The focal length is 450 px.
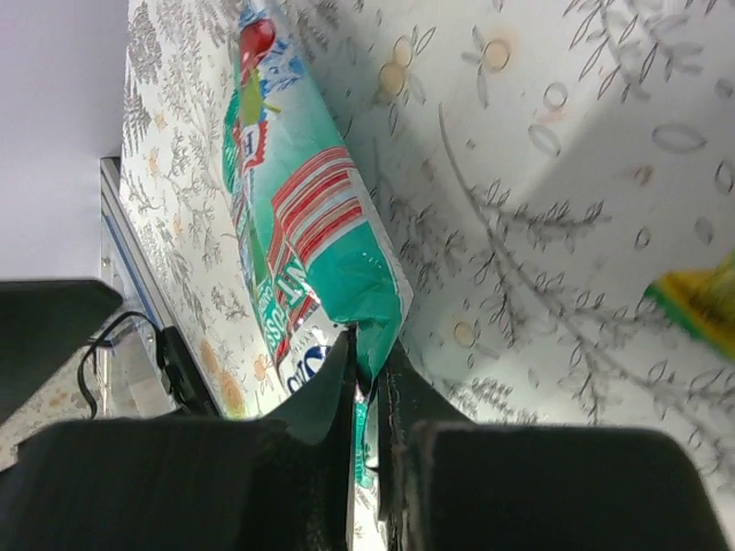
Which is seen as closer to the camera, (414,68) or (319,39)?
(414,68)

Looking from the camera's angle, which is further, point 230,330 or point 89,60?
point 89,60

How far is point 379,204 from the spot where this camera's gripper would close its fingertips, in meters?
0.055

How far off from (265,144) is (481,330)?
0.304 feet

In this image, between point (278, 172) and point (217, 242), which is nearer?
point (278, 172)

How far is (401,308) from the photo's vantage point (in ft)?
0.403

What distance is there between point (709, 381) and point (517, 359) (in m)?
0.051

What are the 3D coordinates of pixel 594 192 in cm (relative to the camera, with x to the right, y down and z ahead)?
(5.8, -2.3, 11.6)

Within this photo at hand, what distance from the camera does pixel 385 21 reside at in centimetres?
15.4

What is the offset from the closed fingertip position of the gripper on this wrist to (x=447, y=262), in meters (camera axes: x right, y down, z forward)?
(0.027, -0.025, 0.008)

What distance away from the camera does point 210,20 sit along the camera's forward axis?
0.789 ft

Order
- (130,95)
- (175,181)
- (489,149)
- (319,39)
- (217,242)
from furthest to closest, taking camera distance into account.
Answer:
(130,95) > (175,181) > (217,242) > (319,39) > (489,149)

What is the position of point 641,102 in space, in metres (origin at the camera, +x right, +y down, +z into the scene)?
(0.063, -0.042, 0.104)

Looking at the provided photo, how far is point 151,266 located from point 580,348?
0.399 m

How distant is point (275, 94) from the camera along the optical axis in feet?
0.453

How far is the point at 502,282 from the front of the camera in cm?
14.3

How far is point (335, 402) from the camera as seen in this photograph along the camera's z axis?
0.084 meters

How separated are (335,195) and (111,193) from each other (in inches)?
17.25

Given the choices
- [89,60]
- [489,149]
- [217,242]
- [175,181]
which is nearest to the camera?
[489,149]

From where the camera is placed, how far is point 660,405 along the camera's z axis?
115 mm

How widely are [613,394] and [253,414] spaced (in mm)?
257

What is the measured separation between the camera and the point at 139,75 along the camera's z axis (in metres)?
0.334

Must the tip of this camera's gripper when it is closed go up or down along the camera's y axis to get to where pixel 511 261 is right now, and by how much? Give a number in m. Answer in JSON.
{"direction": "up", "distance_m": 0.025}

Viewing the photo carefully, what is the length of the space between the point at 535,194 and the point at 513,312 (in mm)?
37

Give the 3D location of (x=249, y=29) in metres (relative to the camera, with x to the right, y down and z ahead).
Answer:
(-0.039, -0.082, 0.144)

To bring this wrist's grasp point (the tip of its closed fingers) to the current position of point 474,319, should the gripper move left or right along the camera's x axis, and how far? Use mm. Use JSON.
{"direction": "right", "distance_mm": 36}

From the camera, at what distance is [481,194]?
14.1cm
